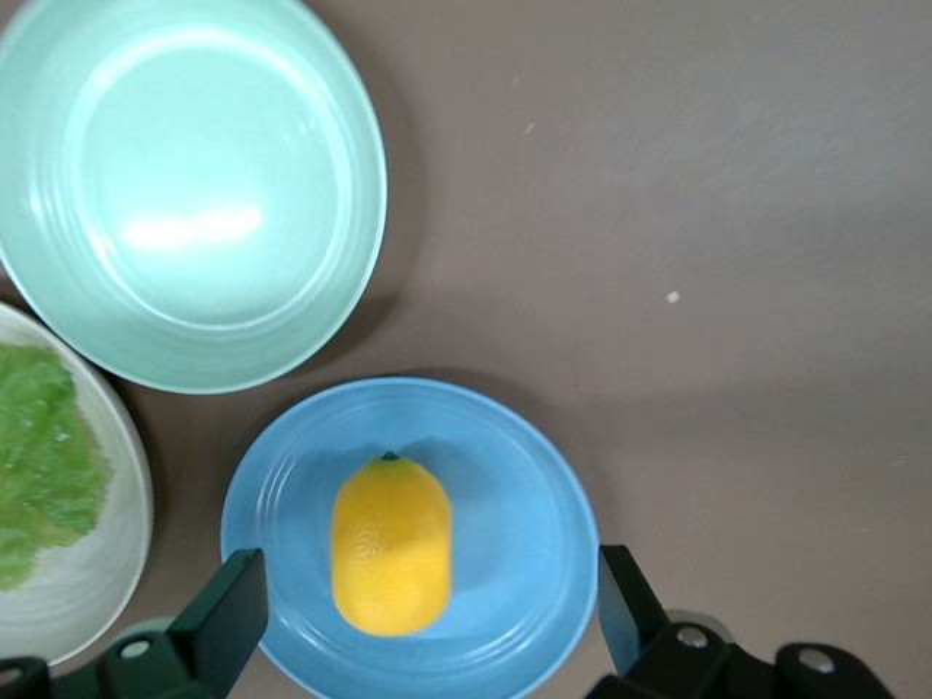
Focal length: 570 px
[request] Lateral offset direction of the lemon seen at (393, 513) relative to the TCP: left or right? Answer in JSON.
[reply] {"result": "left"}
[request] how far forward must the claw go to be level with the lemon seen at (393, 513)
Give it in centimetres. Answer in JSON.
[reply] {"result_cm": 8.9}
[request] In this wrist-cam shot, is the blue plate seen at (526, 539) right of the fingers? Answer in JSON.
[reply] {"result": true}
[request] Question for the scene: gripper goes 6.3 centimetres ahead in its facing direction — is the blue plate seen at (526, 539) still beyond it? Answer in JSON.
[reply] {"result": true}
